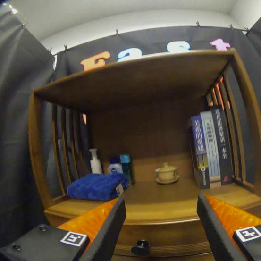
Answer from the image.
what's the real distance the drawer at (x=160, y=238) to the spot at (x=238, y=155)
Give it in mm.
about 343 millimetres
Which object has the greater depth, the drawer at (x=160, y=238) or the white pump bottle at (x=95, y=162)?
the white pump bottle
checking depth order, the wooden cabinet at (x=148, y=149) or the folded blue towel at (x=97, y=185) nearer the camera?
the folded blue towel
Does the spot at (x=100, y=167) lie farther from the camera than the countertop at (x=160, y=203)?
yes
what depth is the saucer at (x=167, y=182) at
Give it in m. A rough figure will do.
about 0.54 metres
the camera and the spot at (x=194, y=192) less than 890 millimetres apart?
yes
